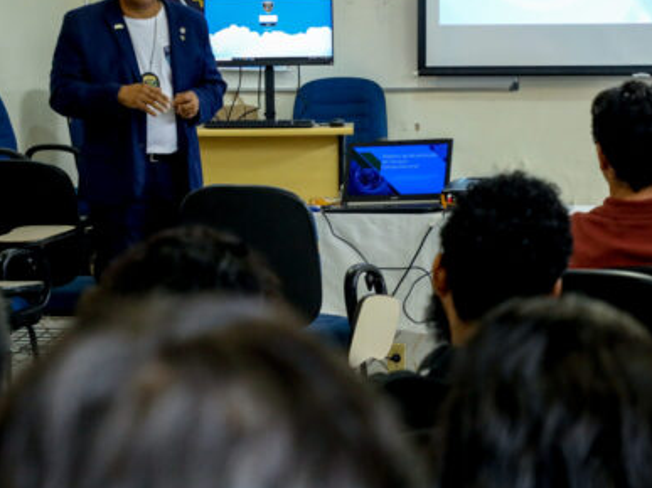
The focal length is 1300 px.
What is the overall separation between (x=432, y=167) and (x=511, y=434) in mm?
3687

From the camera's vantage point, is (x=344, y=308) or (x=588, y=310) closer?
(x=588, y=310)

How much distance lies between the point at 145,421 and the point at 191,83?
4185 millimetres

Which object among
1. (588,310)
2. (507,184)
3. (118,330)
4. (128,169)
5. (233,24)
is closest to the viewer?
(118,330)

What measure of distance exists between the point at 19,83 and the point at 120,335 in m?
6.70

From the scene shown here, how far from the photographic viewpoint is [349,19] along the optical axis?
736cm

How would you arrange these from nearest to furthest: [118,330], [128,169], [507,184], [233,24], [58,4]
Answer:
1. [118,330]
2. [507,184]
3. [128,169]
4. [233,24]
5. [58,4]

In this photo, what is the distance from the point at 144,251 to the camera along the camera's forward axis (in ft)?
5.67

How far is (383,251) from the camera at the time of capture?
4506mm

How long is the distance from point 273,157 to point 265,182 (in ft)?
0.36

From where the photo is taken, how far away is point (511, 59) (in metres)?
7.08

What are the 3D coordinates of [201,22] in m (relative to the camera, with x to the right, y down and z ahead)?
(-0.44, -0.78, 4.58)

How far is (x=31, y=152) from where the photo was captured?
6275 mm

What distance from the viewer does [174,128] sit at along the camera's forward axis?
175 inches

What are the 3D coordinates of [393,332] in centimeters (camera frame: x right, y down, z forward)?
(13, 17, 252)

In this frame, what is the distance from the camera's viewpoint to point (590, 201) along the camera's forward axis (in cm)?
723

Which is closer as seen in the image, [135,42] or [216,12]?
[135,42]

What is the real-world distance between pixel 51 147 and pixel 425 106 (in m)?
2.14

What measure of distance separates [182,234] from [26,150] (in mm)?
5337

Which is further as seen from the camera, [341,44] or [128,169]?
[341,44]

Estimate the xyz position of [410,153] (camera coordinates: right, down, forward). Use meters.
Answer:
(0.29, -0.31, 4.53)

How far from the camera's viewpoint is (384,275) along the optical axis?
15.2 ft

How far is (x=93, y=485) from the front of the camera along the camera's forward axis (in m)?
0.45
